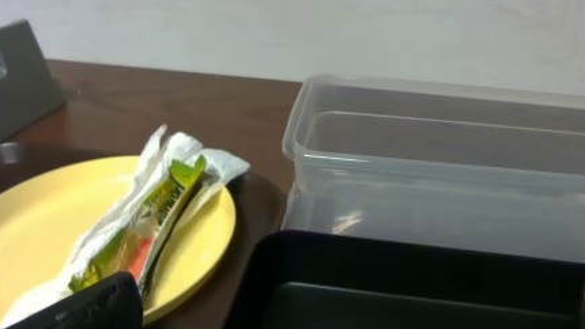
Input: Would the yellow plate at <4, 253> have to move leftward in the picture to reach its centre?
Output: no
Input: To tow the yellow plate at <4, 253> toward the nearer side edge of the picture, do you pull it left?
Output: yes
